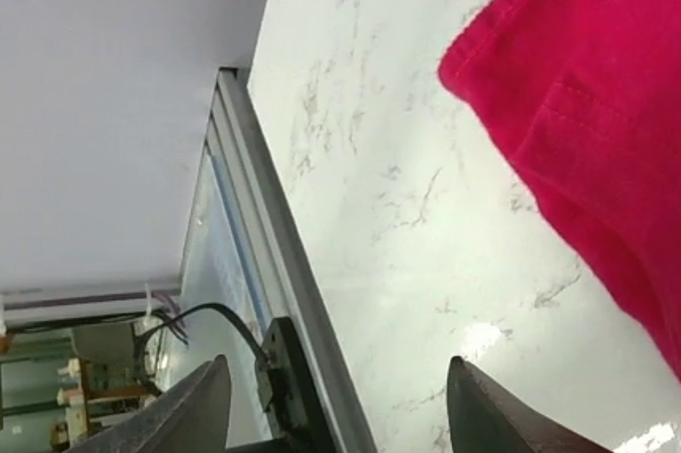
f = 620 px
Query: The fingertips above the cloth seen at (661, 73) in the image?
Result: No.
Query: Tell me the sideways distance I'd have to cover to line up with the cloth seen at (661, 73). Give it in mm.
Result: 68 mm right, more or less.
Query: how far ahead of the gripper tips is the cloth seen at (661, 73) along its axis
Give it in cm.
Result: 3.6 cm from the fingertips.
